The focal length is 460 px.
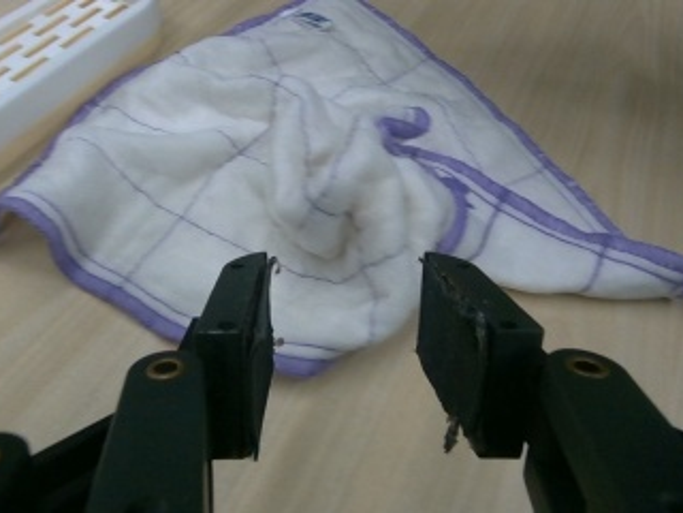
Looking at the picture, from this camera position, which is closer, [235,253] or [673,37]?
[235,253]

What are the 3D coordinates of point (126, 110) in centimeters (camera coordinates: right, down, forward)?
(-10.5, -7.2, 21.9)

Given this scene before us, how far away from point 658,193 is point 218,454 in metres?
0.24

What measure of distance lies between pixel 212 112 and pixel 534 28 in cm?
21.5

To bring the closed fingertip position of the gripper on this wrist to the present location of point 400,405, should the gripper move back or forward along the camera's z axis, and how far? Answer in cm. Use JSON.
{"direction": "forward", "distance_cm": 4.7}

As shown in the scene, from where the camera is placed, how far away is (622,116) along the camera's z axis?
0.26 meters

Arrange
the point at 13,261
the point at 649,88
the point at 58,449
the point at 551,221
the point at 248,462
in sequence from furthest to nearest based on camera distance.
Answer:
1. the point at 649,88
2. the point at 551,221
3. the point at 13,261
4. the point at 248,462
5. the point at 58,449

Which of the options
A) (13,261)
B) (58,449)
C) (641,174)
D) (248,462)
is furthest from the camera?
(641,174)

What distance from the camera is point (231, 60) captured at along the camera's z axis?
250mm

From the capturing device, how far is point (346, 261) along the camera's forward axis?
0.619ft

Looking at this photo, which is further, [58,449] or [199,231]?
[199,231]

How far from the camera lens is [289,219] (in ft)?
0.58

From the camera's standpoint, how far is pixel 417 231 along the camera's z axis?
19.2cm

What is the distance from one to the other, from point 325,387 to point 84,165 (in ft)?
0.42

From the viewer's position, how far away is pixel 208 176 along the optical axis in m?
0.20

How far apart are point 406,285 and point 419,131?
85 millimetres

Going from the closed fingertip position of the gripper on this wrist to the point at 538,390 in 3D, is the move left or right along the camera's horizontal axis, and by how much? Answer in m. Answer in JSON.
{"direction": "right", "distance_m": 0.028}

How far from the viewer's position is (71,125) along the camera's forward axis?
0.683 ft

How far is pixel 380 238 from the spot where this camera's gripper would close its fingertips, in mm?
81

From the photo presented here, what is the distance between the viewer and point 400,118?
0.758 feet

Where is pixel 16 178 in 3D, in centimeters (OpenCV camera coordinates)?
(-14.0, -3.4, 18.9)

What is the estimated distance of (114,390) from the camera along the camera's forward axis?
0.490 ft

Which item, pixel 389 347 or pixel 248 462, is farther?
pixel 389 347

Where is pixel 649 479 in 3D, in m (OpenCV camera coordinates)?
(0.033, 0.024, 0.051)

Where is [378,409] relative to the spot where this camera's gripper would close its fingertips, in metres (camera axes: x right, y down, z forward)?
(0.011, 0.044, 0.045)

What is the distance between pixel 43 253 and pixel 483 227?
7.13 inches

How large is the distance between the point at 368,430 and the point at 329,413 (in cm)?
1.4
